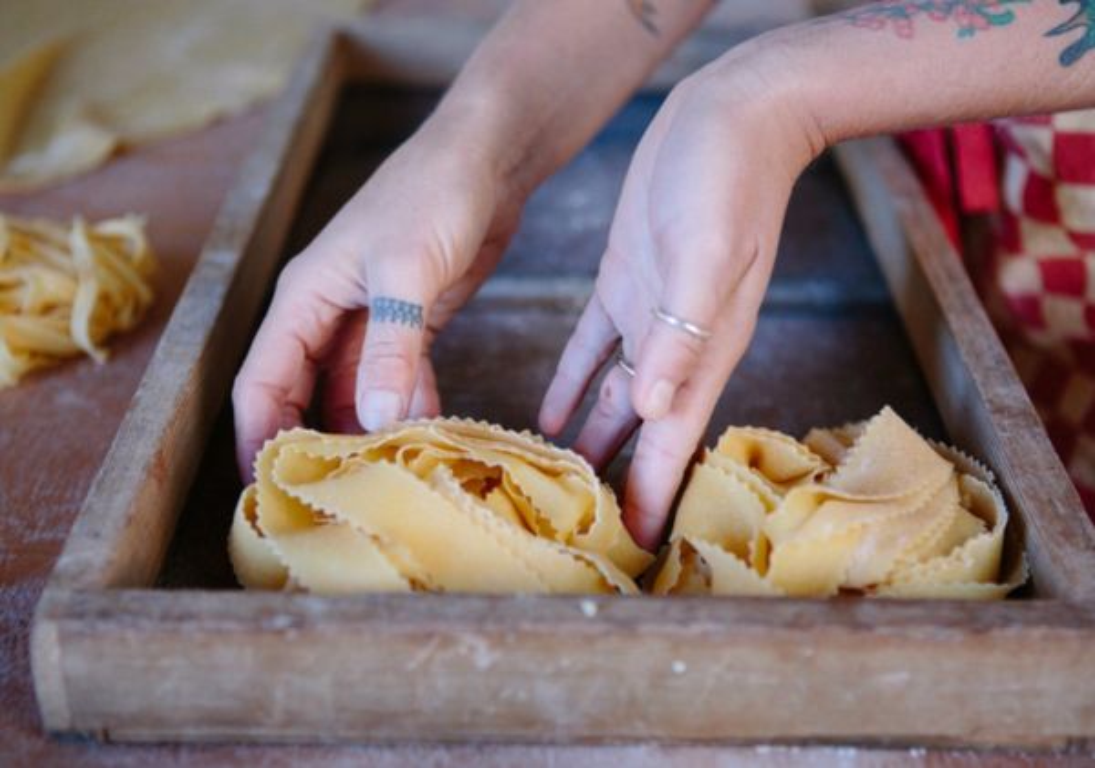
Guess the length of the pile of pasta located at x=429, y=515.
Around 13.0 centimeters

